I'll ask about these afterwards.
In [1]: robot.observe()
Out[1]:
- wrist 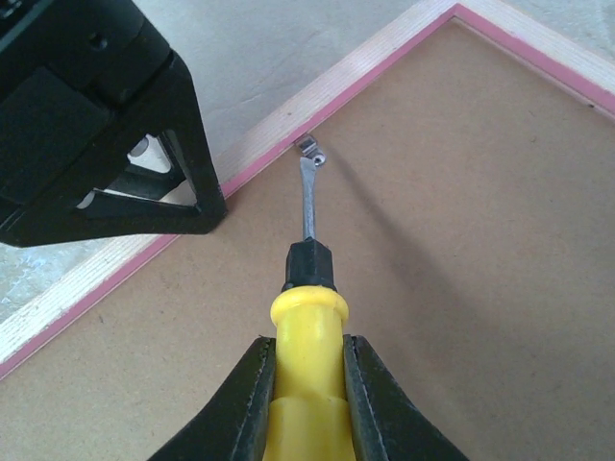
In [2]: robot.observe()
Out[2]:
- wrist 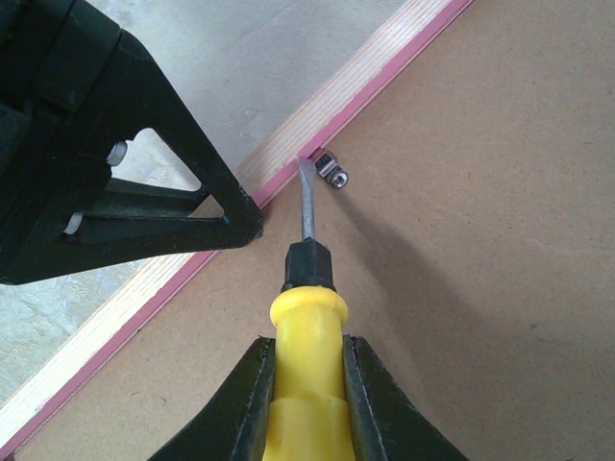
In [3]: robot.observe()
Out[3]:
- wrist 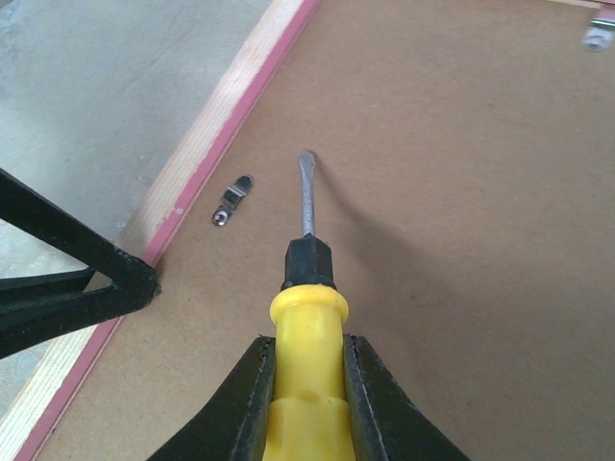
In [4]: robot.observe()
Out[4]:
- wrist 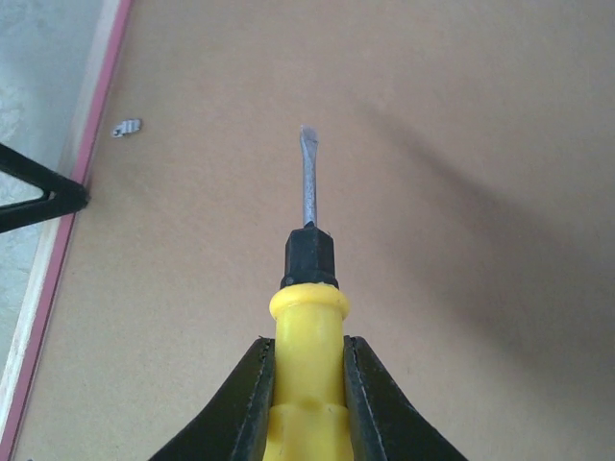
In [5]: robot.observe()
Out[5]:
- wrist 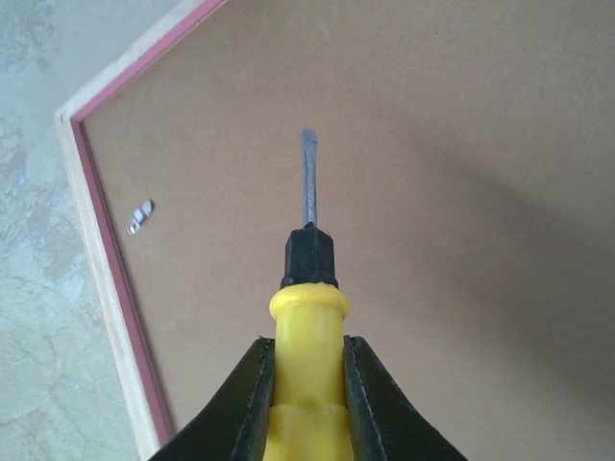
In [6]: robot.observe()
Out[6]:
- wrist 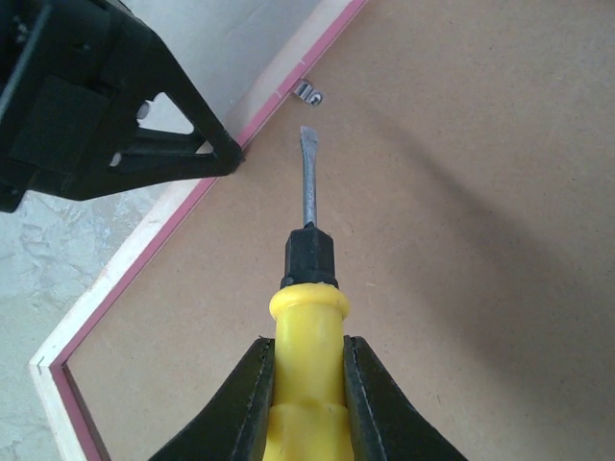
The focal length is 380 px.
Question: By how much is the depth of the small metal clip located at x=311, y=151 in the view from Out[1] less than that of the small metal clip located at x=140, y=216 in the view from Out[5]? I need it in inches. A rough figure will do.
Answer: 2 in

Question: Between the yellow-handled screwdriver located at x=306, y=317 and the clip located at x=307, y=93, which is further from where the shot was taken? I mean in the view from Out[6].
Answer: the clip

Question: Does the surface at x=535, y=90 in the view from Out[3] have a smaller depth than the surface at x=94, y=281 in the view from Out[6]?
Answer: yes

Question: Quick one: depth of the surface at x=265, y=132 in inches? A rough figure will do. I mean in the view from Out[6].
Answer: roughly 8 in

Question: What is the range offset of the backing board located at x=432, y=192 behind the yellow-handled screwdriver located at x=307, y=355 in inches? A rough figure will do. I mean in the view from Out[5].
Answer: roughly 3 in

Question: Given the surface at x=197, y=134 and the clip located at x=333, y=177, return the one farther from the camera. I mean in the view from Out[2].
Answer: the clip located at x=333, y=177

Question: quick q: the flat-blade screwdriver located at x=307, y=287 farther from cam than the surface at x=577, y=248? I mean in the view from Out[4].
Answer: no

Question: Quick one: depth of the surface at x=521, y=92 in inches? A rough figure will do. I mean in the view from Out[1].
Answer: roughly 7 in

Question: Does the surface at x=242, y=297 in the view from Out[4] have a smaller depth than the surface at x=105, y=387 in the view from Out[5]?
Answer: yes

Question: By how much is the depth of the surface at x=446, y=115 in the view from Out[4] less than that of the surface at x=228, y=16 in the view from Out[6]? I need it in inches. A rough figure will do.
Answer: 3 in

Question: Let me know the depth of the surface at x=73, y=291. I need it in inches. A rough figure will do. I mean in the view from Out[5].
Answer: roughly 10 in

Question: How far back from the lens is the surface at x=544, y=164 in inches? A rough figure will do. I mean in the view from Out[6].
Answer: roughly 5 in

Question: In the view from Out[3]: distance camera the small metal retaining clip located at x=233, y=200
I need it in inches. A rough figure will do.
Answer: roughly 6 in

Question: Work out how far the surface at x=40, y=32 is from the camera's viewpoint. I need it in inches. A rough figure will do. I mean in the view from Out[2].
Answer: roughly 3 in

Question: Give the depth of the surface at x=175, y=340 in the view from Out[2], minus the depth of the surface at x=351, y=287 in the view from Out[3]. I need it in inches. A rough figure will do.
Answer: 1 in

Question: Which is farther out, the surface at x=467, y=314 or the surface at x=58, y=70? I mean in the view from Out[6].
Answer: the surface at x=467, y=314

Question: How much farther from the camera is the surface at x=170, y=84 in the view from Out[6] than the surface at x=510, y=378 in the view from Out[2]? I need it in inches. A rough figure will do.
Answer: 1 in

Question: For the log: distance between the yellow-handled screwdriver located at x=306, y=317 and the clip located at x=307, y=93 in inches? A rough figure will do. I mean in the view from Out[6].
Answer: roughly 5 in

